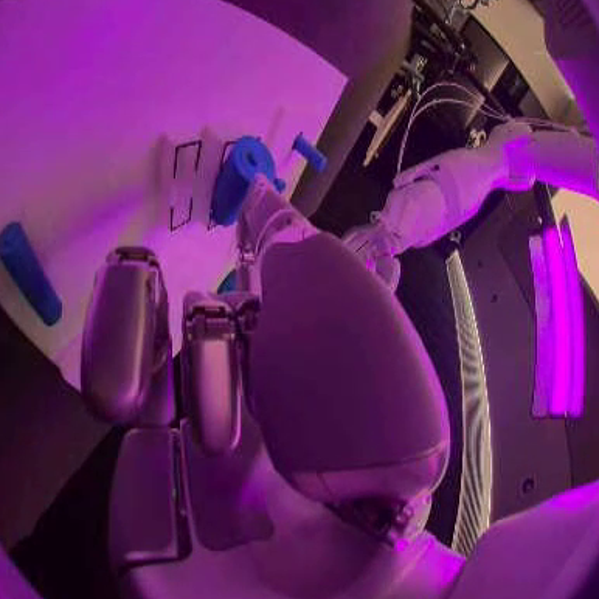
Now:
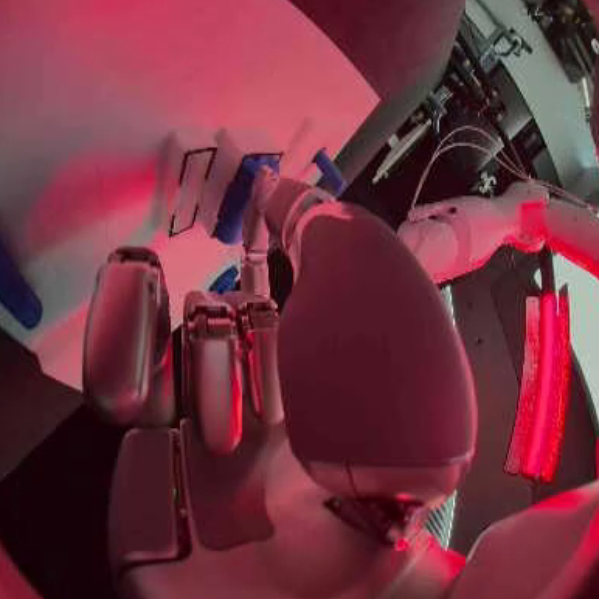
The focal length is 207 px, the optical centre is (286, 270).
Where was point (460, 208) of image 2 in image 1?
[442, 164]
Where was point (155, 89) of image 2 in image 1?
[147, 100]
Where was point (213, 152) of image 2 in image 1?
[199, 146]
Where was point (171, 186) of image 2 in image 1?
[167, 182]
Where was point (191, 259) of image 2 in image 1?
[193, 257]
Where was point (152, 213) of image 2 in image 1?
[154, 209]
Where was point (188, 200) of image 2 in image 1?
[183, 194]
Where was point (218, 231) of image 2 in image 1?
[212, 223]
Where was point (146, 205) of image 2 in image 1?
[148, 202]
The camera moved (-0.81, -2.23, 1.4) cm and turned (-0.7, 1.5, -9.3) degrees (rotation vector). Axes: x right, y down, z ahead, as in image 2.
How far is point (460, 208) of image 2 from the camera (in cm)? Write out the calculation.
Match in image 1: (442, 164)
Lens distortion: too large to triangulate
Depth: about 30.0 cm
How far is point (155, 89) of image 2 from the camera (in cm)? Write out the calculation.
Match in image 1: (147, 100)
Lens distortion: too large to triangulate
Depth: about 5.9 cm
